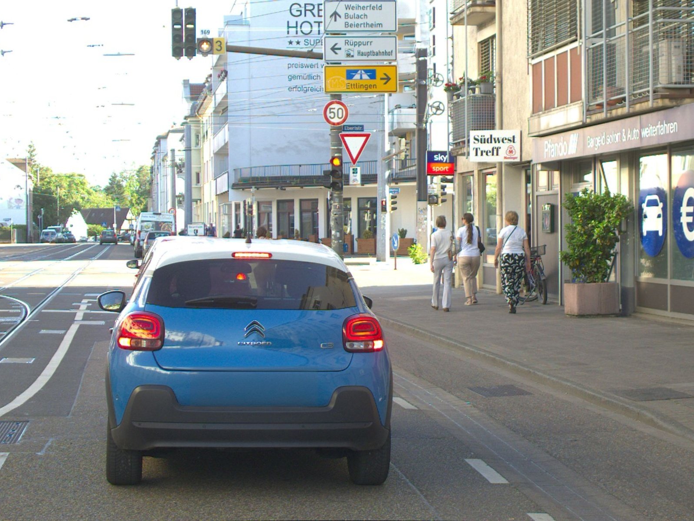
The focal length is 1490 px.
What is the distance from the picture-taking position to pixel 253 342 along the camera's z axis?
8.29 m

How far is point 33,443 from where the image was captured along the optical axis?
36.0 ft

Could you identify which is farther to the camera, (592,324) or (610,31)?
(610,31)

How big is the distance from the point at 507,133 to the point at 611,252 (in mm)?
6753

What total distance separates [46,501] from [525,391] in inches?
275

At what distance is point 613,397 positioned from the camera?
43.4 feet

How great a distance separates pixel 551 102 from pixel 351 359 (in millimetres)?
17570

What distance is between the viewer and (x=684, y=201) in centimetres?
2085

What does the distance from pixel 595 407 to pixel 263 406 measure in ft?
18.5

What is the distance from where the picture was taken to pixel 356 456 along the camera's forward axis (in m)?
8.27

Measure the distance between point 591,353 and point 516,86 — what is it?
43.7ft

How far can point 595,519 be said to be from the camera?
8.34m

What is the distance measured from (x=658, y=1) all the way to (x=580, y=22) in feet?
12.4

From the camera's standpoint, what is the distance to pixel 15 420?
12.0 meters

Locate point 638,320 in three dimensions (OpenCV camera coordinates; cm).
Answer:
(429, 87, 2193)

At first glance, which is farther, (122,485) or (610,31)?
(610,31)

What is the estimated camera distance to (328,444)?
8.21 meters

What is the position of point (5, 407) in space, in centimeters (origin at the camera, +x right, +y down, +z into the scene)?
(-298, 127, 1294)

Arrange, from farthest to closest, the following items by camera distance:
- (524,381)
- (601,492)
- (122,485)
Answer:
(524,381) > (601,492) > (122,485)

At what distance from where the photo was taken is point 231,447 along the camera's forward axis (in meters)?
8.20

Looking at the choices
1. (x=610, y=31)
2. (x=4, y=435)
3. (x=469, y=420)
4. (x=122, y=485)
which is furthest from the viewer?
(x=610, y=31)

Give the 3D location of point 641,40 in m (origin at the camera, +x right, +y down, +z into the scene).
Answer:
(4.42, -3.28, 22.34)
